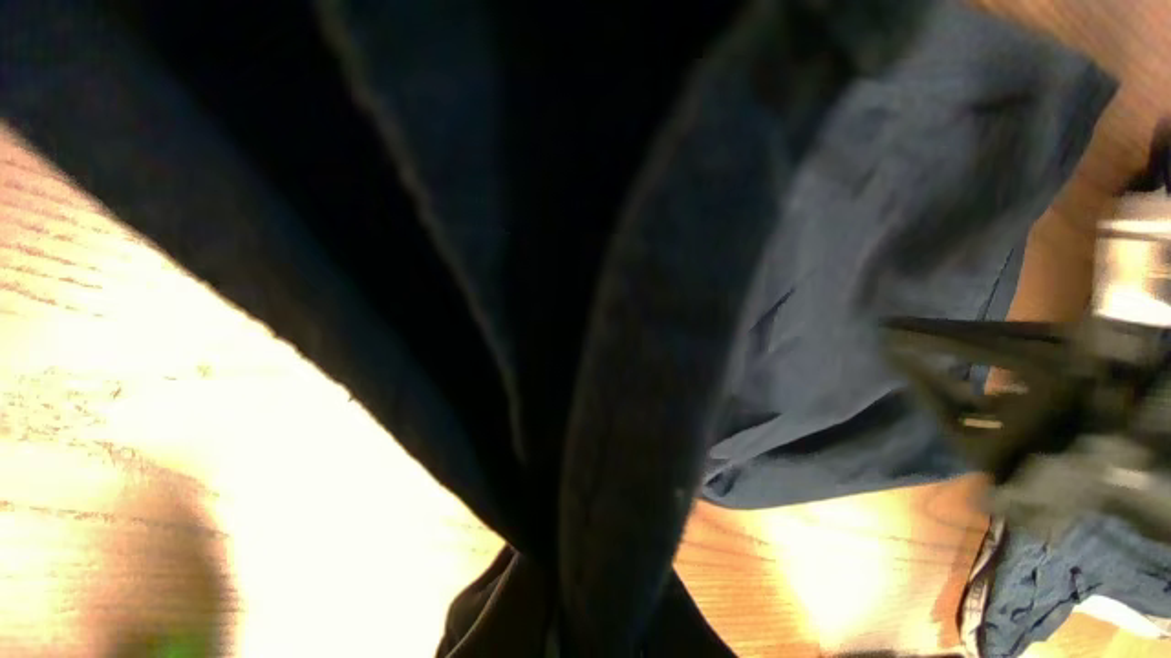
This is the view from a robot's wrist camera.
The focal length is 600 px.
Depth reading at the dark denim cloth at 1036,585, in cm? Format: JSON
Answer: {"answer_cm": 53.2}
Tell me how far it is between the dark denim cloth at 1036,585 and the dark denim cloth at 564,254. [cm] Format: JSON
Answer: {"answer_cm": 56.3}
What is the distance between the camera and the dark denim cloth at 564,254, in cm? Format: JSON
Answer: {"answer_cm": 25.9}
